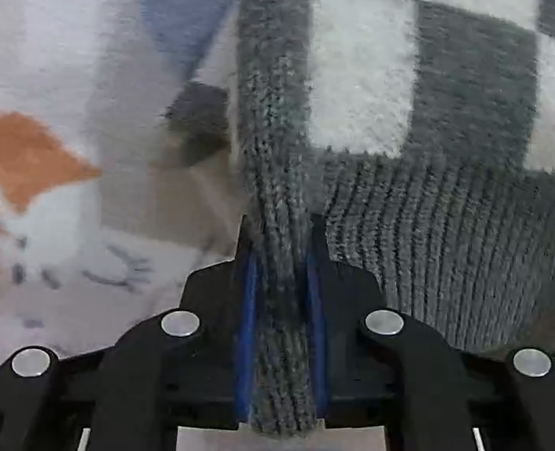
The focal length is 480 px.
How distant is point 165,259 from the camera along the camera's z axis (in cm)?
21.6

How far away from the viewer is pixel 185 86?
196mm

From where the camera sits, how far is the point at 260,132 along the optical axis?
13.2 cm

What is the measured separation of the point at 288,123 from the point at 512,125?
0.085 metres

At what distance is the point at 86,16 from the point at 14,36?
0.034 m

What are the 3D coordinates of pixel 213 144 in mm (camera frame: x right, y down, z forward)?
(-28, -34, 205)

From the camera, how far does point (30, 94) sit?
181 mm

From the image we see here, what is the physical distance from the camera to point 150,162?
20.1cm

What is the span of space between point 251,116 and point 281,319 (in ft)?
0.199

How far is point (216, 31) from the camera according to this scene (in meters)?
0.192

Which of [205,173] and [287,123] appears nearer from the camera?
[287,123]

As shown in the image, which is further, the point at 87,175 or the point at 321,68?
the point at 87,175

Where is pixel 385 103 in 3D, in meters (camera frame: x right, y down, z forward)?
(0.034, -0.038, 0.146)

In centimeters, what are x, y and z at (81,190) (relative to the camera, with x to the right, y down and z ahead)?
(-8.5, -1.2, 19.8)

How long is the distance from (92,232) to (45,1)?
0.339 feet

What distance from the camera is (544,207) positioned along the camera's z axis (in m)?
0.168

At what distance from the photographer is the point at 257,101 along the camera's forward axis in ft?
0.430

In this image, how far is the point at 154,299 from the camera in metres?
0.220

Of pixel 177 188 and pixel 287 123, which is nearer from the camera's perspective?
pixel 287 123

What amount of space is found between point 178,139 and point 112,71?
4.1 cm

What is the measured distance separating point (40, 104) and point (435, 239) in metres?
0.166
